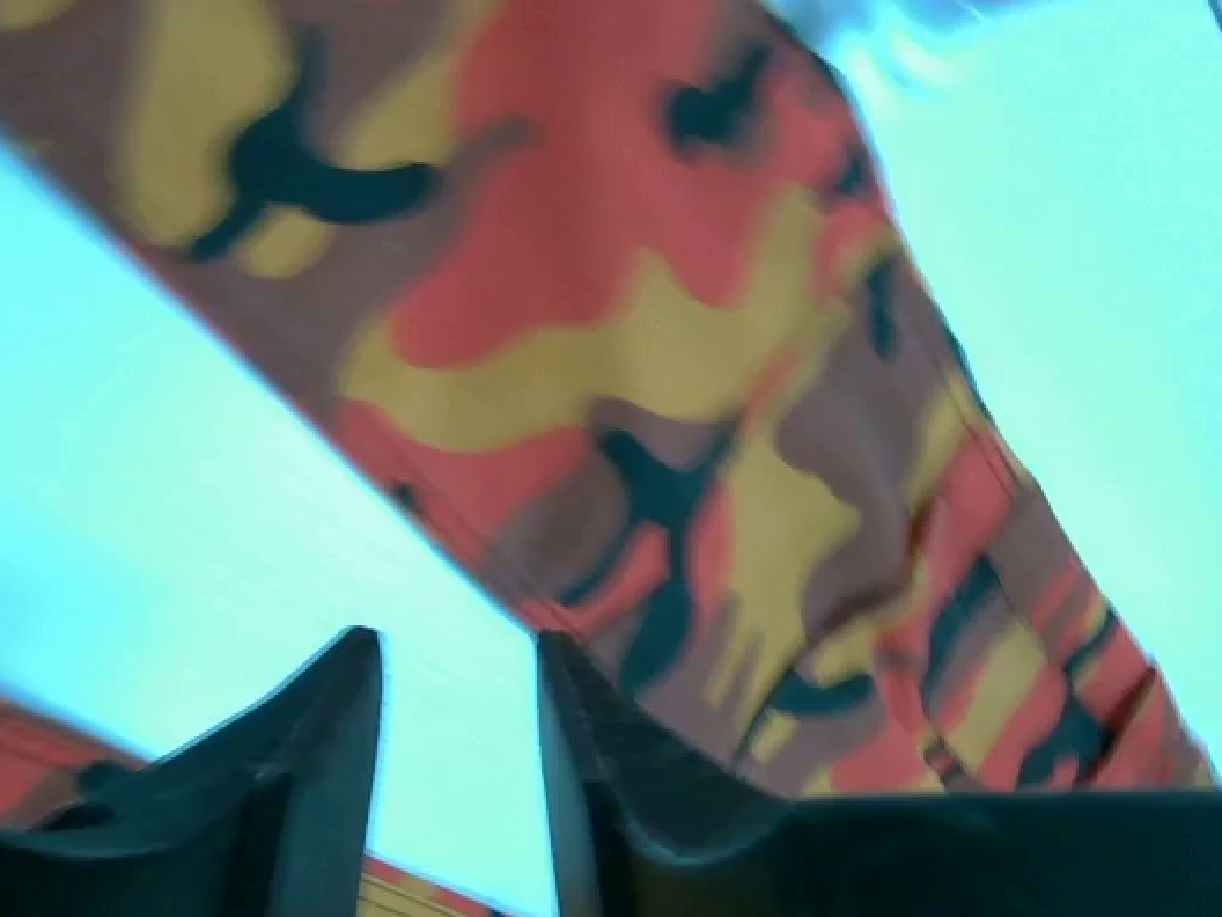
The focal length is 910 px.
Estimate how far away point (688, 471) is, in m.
0.289
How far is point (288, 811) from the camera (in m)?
0.077
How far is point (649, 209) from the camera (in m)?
0.261
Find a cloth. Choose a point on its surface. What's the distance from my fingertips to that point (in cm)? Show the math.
Where the fingertips would meet: pixel (456, 644), depth ≈ 14.9 cm
Cloth: pixel (549, 237), depth ≈ 25.5 cm
Ahead = object depth − fingertip depth = 25.5 − 14.9 = 10.6 cm
Right of the fingertips ≈ 2.2 cm
Down from the fingertips ≈ -10.3 cm
Total distance = √(ahead² + right² + down²) = √(10.6² + 2.2² + (-10.3)²) = 14.9 cm
